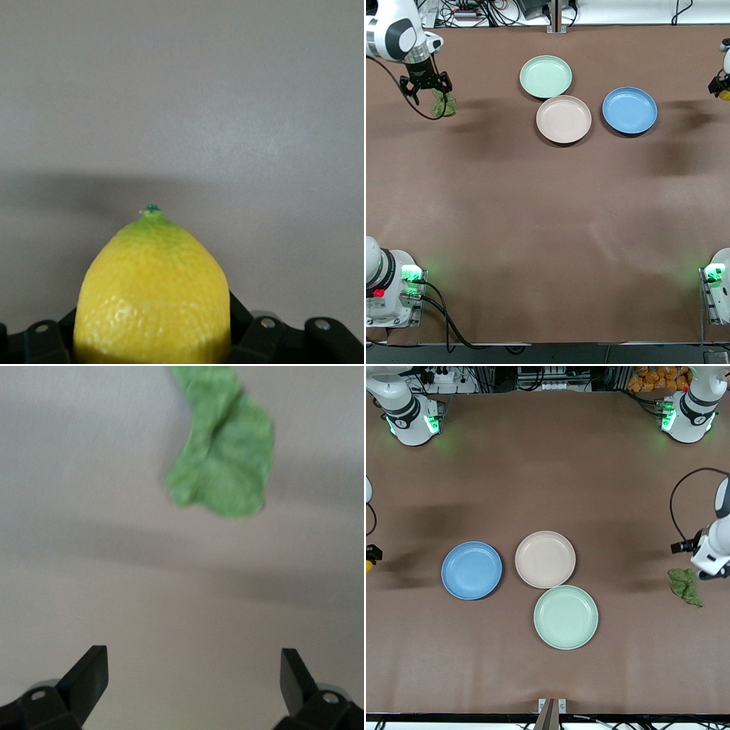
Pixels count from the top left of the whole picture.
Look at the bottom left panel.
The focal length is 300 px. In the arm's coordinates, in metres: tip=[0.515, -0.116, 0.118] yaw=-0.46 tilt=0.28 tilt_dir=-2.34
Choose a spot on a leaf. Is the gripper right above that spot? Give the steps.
Leaf: pixel (225, 452)
Spot straight below the gripper: (213, 571)
Offset right in the image ~ 0.012 m
Offset up in the image ~ 0.108 m
Image right, in the arm's axes = (cos(yaw), sin(yaw)) = (cos(-0.46), sin(-0.46)) = (0.896, -0.444)
Image up, in the arm's axes = (-sin(yaw), cos(yaw)) = (0.444, 0.896)
Move = offset right * image right + offset up * image up = 0.012 * (0.896, -0.444) + 0.108 * (0.444, 0.896) = (0.059, 0.091) m
Target = tip + move = (0.515, -0.116) + (0.059, 0.091) = (0.574, -0.025) m
Distance to move = sqrt(0.059**2 + 0.091**2) = 0.108 m
Lined up (within 0.02 m)? 0.108 >= 0.02, so no
